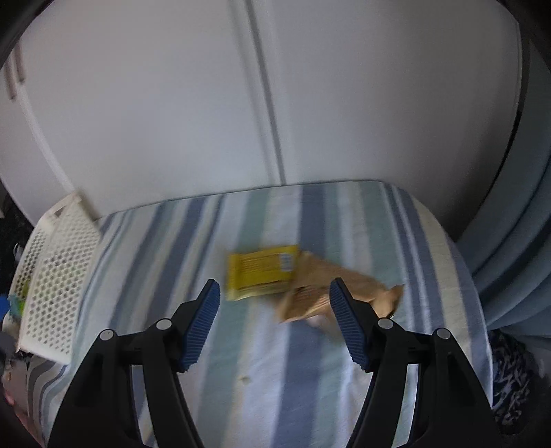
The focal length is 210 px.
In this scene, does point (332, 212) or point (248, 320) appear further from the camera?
point (332, 212)

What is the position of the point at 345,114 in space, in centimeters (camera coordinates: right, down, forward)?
(8.6, -13.8, 22.2)

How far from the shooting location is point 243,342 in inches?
6.96

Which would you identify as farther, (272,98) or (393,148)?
(393,148)

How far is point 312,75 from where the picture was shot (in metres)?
0.188

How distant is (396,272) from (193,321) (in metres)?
0.203

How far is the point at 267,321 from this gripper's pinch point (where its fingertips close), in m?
0.079

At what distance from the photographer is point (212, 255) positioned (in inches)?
9.76

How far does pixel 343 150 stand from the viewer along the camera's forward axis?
0.859ft

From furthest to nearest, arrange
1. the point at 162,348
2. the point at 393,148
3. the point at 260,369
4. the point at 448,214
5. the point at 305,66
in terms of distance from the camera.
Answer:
the point at 448,214, the point at 393,148, the point at 305,66, the point at 260,369, the point at 162,348

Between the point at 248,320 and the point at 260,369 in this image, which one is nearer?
the point at 260,369

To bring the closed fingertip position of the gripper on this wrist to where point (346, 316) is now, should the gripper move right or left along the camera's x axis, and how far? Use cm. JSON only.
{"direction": "right", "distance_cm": 3.1}

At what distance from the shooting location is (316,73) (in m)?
0.185

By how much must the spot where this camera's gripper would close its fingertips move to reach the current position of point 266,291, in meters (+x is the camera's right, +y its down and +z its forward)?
(-0.009, 0.026, 0.073)

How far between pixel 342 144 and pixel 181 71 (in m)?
0.221

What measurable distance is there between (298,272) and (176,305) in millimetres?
140

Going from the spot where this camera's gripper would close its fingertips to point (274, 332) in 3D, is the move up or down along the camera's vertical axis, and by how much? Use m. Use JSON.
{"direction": "down", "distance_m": 0.060}

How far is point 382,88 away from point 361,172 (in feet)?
0.422

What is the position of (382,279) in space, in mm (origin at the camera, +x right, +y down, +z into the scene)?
(112, 53, 195)

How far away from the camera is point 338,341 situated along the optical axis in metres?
0.165

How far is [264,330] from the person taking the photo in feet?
0.600

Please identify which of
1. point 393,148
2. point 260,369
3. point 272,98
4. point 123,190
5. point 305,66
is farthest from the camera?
point 123,190

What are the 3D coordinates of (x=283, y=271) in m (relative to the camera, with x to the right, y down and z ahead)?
(0.009, 0.043, 0.209)

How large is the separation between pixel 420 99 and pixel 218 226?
12.64 inches

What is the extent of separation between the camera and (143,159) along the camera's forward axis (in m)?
0.265

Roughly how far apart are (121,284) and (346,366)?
296mm

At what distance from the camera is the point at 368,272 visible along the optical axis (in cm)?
20.4
